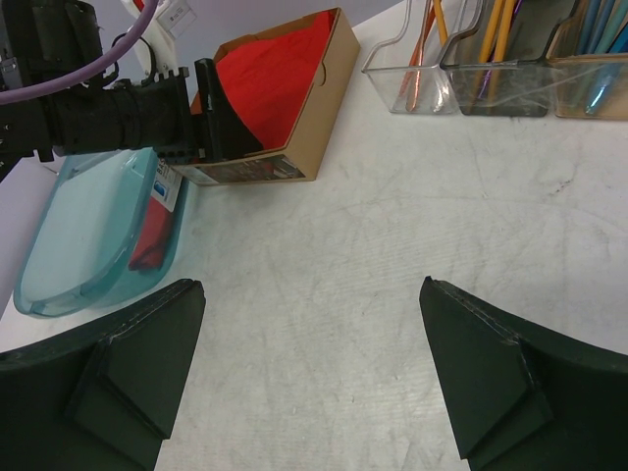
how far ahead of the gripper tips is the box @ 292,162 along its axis 9.6in.
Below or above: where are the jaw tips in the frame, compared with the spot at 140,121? Below.
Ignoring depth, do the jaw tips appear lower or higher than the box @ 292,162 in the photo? Lower.
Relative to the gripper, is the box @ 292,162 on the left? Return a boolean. True
